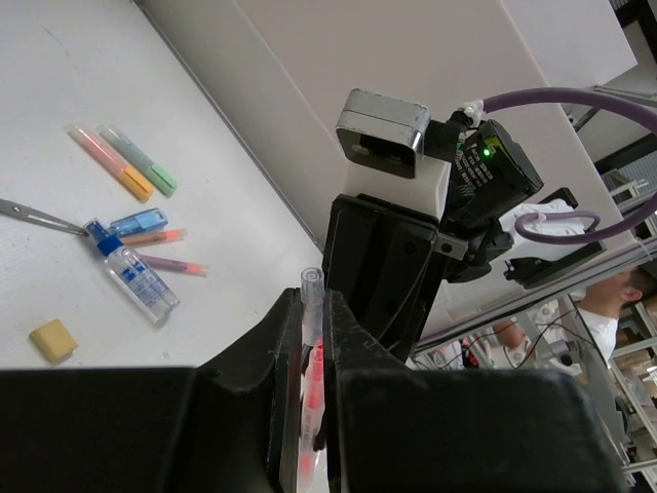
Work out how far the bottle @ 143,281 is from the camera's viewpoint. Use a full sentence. The depth at the bottle @ 143,281 is 44.6 centimetres.
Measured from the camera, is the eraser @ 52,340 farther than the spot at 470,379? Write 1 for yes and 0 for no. 1
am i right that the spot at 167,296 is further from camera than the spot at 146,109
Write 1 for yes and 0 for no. 0
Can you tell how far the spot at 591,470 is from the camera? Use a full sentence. Along the camera's viewing axis, the spot at 591,470 is 2.9 centimetres out.
